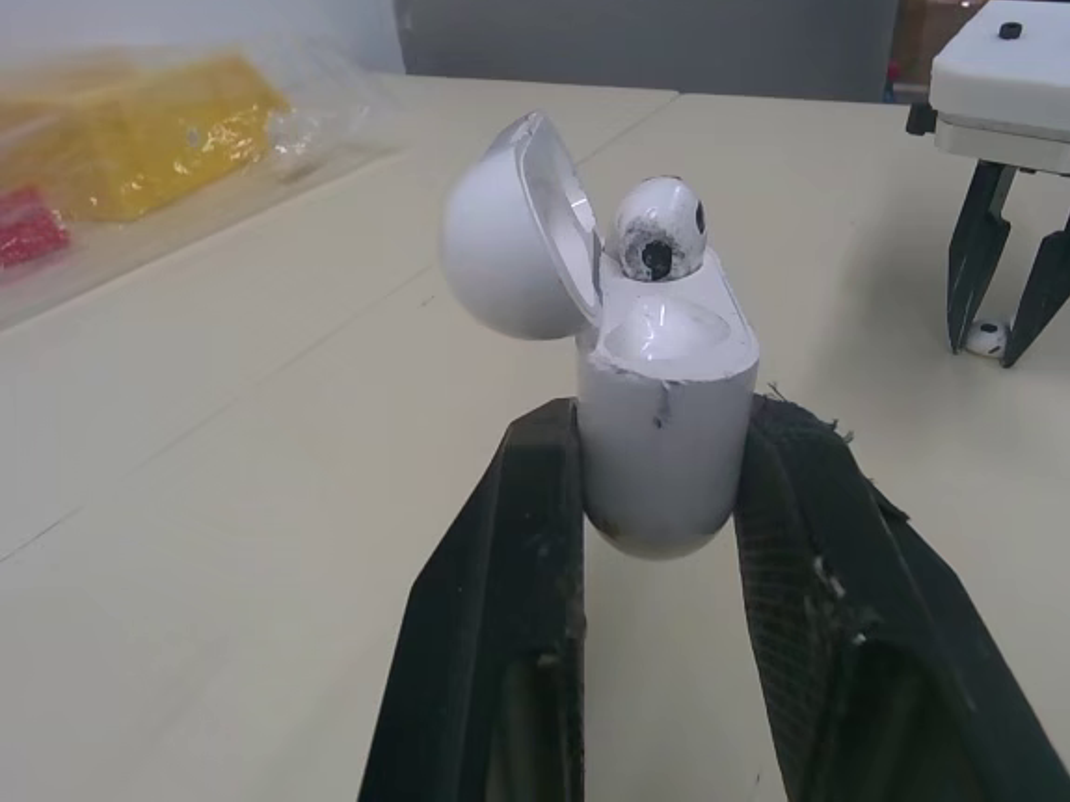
**In physical terms, which is narrower: the white plastic earbud or the lid?**
white plastic earbud

**Where the white plastic earbud at column 659, row 233 currently is, that's where the lid at column 518, row 244 should go; what's the move in the camera's left/right, up/down and forward/back directions? Answer in millimetres.**
right: 15 / up: 2 / forward: 8

